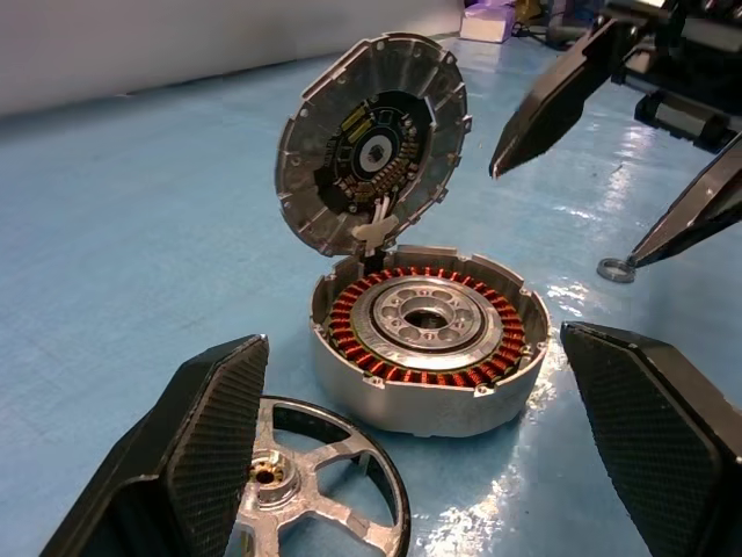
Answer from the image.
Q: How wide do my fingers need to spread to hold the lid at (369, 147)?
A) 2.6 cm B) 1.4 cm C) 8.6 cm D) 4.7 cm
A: C)
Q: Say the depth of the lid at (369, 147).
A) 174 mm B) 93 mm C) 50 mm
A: A)
